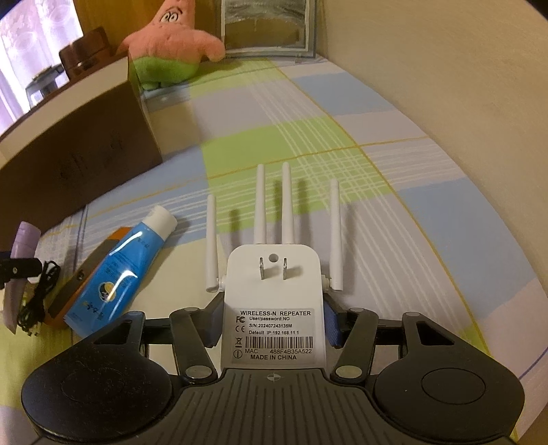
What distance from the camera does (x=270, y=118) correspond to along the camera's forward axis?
0.318 meters

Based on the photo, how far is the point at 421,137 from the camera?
0.926ft

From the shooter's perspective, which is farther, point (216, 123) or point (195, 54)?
point (195, 54)

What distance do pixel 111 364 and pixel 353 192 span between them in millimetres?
234

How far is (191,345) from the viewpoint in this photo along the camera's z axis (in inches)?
2.75

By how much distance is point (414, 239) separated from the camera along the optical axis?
203 millimetres

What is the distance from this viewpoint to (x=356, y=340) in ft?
0.241

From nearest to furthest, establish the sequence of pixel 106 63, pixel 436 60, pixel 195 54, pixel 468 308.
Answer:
pixel 468 308
pixel 436 60
pixel 106 63
pixel 195 54

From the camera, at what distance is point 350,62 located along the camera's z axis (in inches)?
15.01

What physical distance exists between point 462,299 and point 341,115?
0.887 feet

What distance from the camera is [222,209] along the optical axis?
238 mm

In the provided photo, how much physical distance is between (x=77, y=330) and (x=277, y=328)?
0.603 ft

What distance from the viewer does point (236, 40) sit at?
0.432m

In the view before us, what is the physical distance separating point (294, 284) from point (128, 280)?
0.147m

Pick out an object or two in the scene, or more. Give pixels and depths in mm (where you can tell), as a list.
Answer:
- pink plush (167, 37): 334 mm
- black cord (37, 298)
- blue tube (120, 270): 190 mm
- repeater (274, 290): 127 mm

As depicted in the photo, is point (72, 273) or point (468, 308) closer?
point (468, 308)

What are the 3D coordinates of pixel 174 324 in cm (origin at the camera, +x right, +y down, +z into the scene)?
(-3.5, 3.0, 8.1)

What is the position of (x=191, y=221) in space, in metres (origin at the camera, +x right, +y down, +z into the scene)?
(-0.078, -0.014, 0.234)
